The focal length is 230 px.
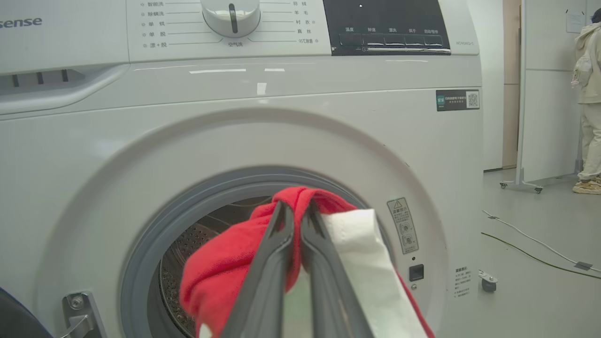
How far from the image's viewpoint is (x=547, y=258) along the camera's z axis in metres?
1.00

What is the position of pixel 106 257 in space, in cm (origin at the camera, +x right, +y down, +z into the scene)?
(-18.7, 9.0, 21.1)

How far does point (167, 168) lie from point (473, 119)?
333mm

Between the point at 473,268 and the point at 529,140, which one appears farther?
the point at 529,140

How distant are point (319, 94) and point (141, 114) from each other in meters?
0.16

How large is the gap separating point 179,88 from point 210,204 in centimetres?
11.1

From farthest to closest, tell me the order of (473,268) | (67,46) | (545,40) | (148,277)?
(545,40) → (473,268) → (148,277) → (67,46)

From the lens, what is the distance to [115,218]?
0.685ft

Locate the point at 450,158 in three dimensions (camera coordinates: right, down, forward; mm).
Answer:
(172, -7, 264)

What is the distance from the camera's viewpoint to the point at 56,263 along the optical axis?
195 mm

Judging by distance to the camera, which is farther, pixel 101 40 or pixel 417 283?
pixel 417 283

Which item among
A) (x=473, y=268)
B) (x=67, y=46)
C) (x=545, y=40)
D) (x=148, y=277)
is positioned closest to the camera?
(x=67, y=46)

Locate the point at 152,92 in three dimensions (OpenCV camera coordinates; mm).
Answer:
(-126, -61, 190)

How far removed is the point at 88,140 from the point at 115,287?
0.14m

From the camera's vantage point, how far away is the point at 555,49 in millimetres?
1758

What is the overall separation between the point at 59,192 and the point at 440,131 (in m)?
0.37

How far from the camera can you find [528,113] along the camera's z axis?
73.12 inches

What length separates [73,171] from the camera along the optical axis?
183mm

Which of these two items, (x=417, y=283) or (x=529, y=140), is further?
(x=529, y=140)

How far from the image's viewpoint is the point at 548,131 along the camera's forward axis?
191.1 centimetres

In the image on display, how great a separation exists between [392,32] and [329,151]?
0.14 meters

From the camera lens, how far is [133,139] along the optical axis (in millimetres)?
192

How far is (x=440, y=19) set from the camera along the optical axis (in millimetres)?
244
